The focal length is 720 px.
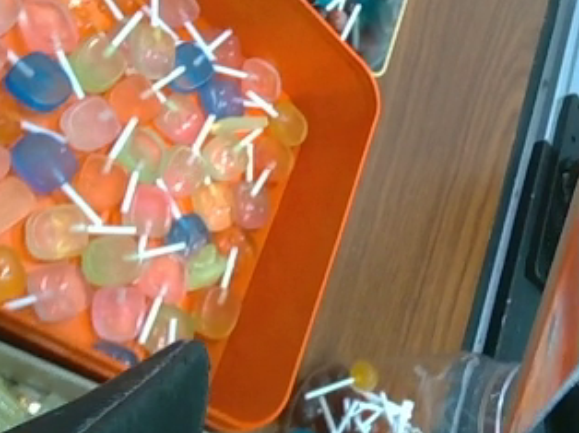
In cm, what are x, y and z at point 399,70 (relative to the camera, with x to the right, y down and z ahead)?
(7.2, -9.5, 46.8)

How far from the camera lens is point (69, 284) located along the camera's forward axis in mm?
290

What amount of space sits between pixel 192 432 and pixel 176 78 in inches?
8.83

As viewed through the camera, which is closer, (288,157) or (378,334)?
(288,157)

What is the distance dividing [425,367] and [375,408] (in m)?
0.042

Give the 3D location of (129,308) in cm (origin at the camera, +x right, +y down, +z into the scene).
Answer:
(-6.3, 3.7, 30.2)

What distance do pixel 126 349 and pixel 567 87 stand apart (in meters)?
0.487

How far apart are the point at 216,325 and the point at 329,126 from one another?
0.118 metres

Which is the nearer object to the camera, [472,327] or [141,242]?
[141,242]

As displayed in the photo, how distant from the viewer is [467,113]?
514mm

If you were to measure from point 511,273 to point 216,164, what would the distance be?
26.8 cm

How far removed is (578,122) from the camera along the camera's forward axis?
2.010 ft

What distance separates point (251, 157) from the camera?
359 mm

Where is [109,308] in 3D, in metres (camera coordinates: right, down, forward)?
(-0.070, 0.037, 0.298)

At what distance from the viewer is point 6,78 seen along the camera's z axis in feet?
0.951

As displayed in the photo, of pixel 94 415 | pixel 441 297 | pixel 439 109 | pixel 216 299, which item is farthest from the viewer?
pixel 439 109

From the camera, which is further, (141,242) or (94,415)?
(141,242)

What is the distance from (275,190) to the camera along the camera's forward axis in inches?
14.35

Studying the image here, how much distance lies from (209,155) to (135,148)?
3.7 centimetres

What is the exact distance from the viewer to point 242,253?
343mm

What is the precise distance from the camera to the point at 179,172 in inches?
12.97

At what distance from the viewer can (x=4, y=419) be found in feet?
0.861

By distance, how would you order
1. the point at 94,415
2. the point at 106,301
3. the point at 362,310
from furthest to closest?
the point at 362,310 → the point at 106,301 → the point at 94,415
